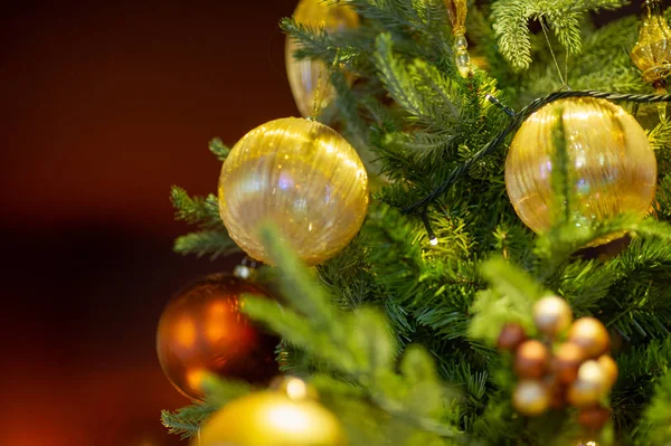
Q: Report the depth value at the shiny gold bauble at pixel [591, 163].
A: Around 0.483 m
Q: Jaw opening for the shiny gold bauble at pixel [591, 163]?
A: Around 0.075 m
